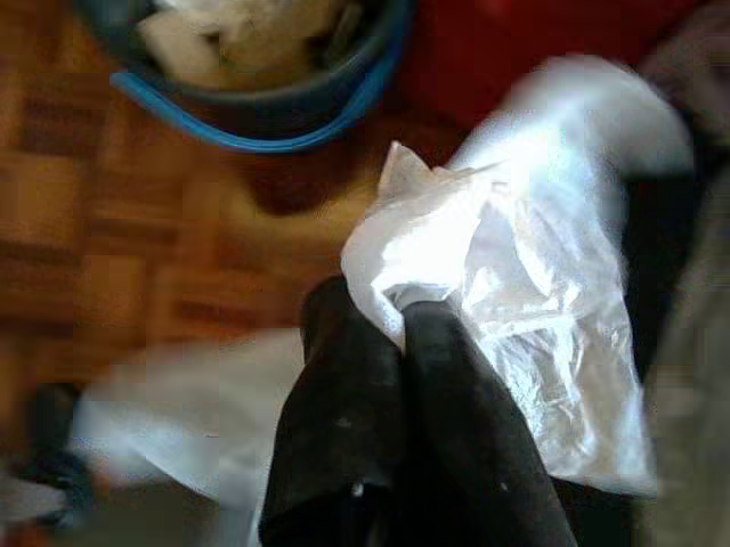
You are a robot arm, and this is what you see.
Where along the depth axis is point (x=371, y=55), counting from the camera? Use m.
0.415 m, roughly.
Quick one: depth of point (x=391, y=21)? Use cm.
It's about 42.3 cm away.
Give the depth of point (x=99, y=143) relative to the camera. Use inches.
Close to 26.3 in.
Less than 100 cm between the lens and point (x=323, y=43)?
Yes
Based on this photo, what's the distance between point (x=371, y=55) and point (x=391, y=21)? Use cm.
Somewhere around 4.2 cm.
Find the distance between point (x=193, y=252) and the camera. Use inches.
Its depth is about 26.0 in.
